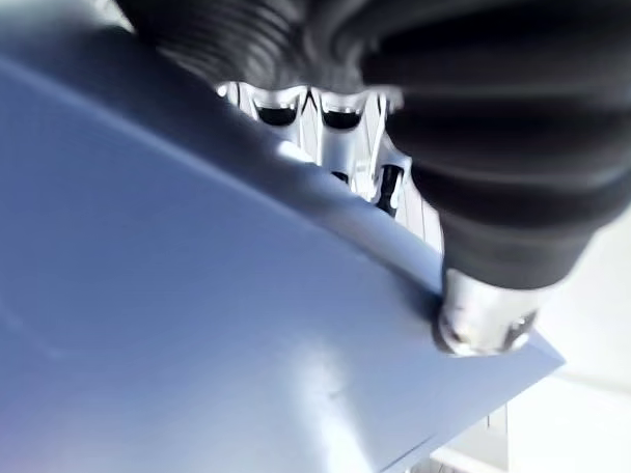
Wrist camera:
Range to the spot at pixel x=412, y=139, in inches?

2 in

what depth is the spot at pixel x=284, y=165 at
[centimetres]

7 cm

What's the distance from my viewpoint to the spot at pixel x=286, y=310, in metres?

0.07 m

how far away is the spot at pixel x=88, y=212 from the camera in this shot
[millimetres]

66 mm

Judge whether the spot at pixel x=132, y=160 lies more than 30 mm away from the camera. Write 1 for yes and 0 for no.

1

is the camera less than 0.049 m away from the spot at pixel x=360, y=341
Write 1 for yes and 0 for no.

0

